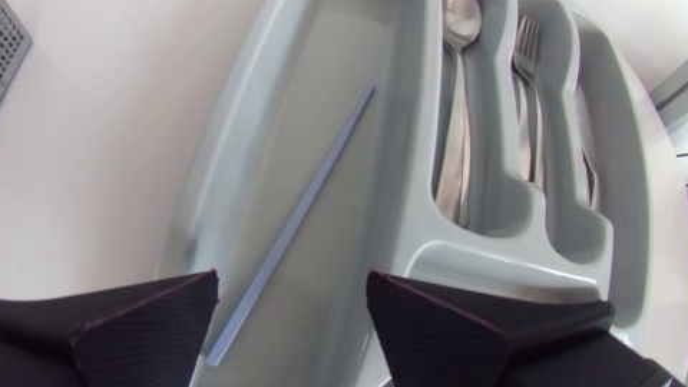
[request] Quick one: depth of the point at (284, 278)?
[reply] 5.9 inches.
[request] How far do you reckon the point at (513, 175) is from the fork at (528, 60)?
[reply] 5.3 inches.
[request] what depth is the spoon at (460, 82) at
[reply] 7.9 inches.
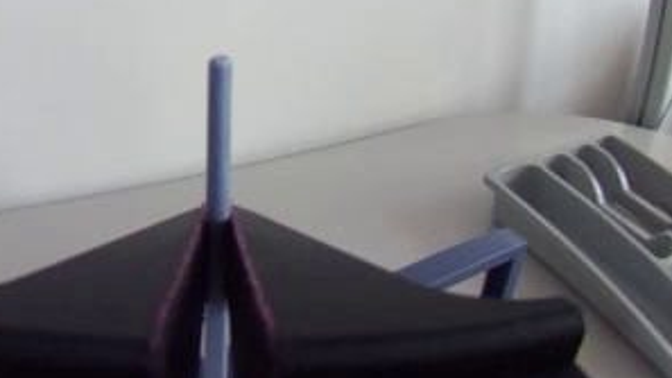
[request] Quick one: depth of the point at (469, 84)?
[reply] 35.7 inches.
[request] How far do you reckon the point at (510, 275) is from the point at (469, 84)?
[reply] 27.3 inches.
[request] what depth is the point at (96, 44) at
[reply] 21.1 inches.
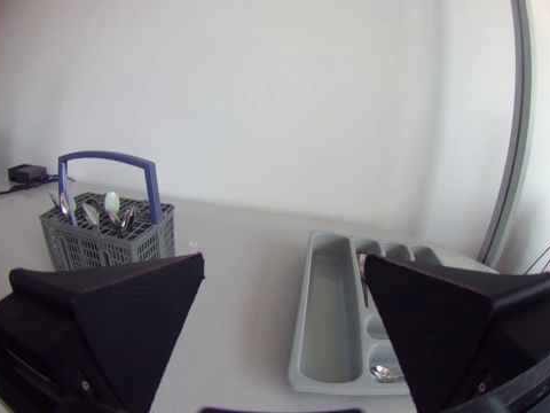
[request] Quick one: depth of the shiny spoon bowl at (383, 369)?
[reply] 10.2 inches.
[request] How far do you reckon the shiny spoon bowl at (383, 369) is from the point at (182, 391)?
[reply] 9.4 inches.
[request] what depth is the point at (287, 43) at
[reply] 25.5 inches.
